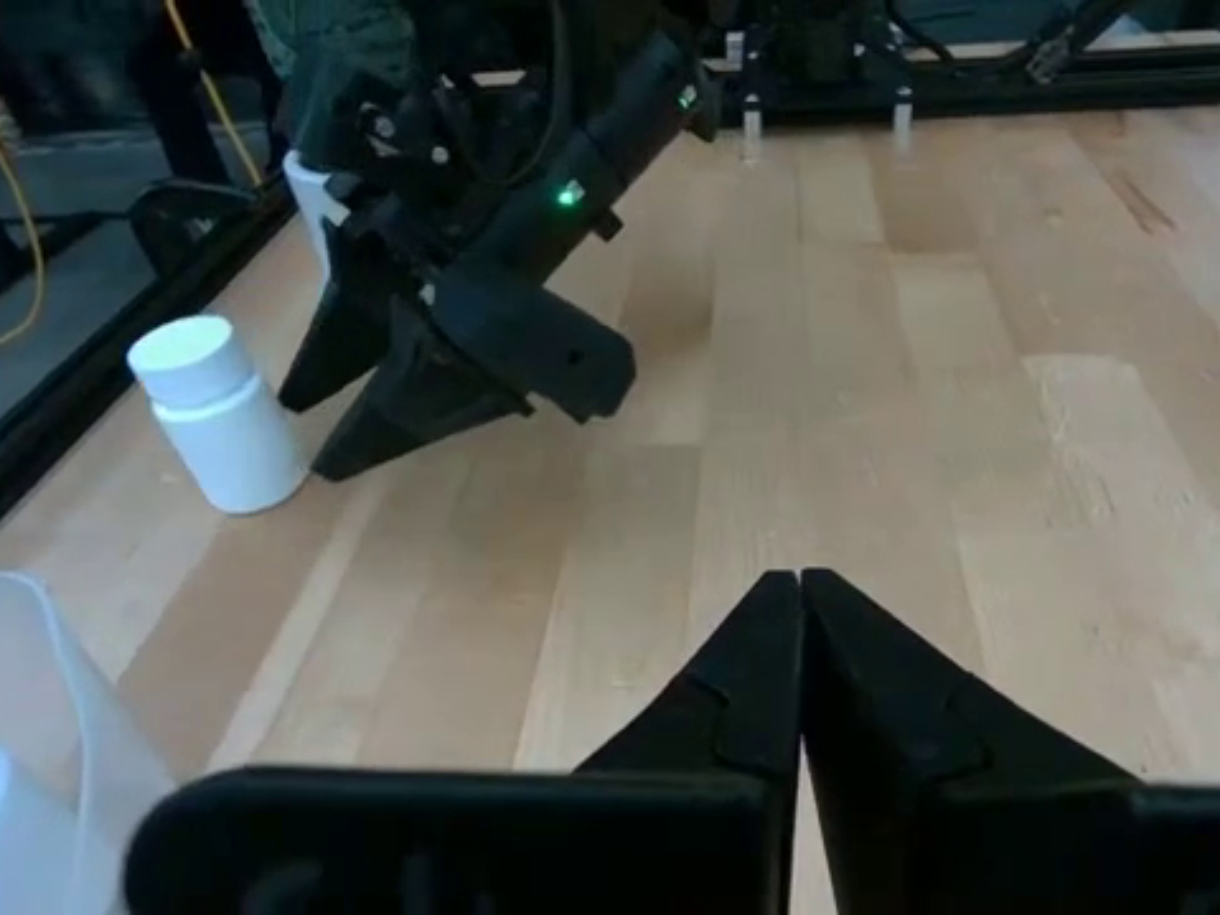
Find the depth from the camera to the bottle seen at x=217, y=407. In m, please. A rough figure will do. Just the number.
0.30
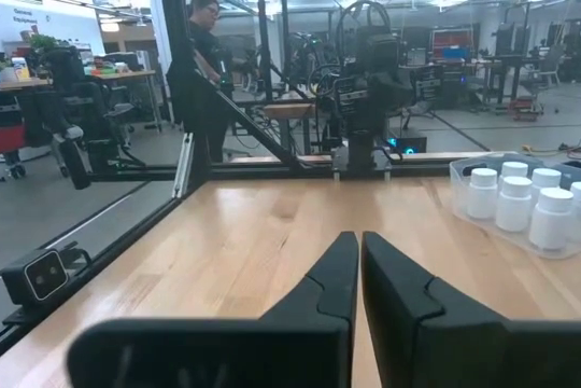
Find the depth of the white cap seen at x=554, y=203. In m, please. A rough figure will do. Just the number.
0.43
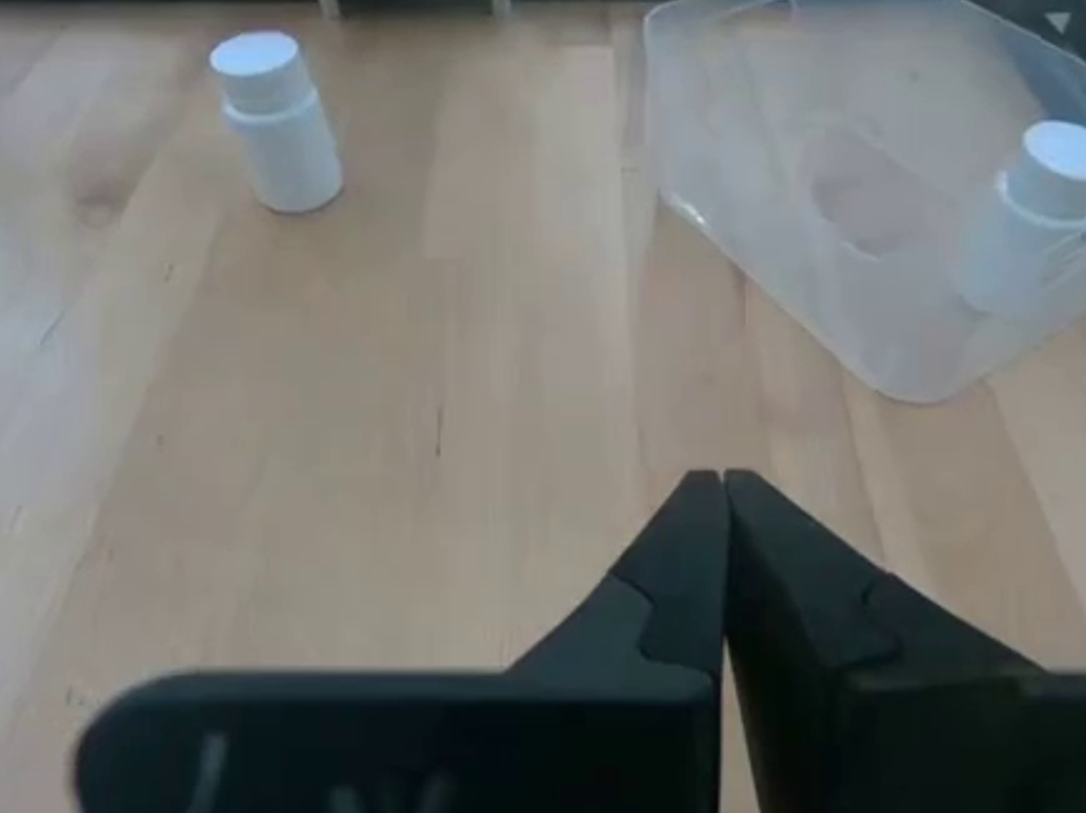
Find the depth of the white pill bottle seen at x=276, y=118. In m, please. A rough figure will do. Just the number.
0.35
